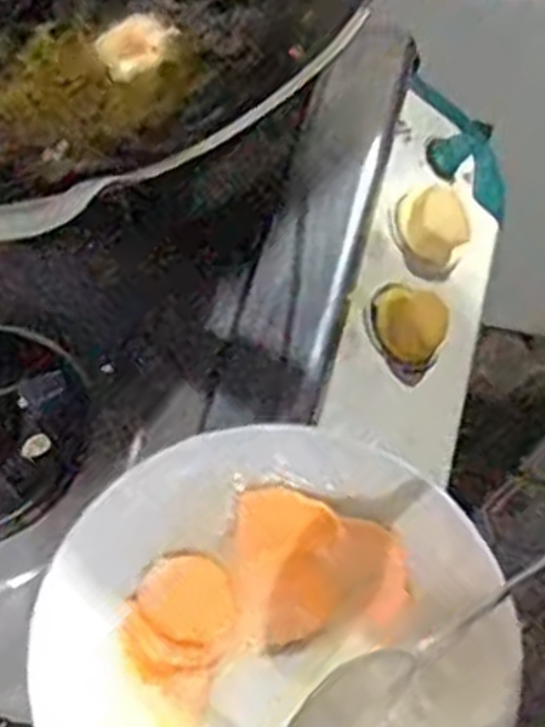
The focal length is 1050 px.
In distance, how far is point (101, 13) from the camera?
71.7 centimetres

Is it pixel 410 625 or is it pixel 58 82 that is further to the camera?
pixel 58 82

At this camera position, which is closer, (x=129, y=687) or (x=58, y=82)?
(x=129, y=687)

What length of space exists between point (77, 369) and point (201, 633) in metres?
0.270

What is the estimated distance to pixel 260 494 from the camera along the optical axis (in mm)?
398

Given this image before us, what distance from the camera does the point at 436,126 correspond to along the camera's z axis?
0.777 metres

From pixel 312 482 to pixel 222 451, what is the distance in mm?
37

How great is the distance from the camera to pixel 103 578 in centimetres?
38.0

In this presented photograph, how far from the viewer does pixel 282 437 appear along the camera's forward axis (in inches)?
15.72

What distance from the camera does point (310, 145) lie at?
67.4 centimetres

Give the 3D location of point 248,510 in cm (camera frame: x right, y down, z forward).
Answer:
(-0.9, 5.6, 39.7)

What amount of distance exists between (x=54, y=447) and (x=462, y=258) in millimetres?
331

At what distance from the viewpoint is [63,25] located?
0.717 meters

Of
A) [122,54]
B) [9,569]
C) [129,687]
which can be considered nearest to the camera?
[129,687]

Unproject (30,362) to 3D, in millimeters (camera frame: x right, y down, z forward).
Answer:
(-143, 0, 622)

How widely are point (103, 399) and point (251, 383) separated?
86 mm

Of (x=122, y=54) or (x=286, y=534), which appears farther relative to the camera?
(x=122, y=54)

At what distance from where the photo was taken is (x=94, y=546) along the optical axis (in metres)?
0.382

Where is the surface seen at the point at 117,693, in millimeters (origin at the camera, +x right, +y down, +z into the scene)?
(-54, 115, 361)

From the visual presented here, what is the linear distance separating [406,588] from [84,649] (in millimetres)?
119

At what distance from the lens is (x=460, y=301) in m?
0.757

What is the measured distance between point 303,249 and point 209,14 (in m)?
0.179

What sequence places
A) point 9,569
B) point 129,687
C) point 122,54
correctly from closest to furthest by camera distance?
point 129,687
point 9,569
point 122,54
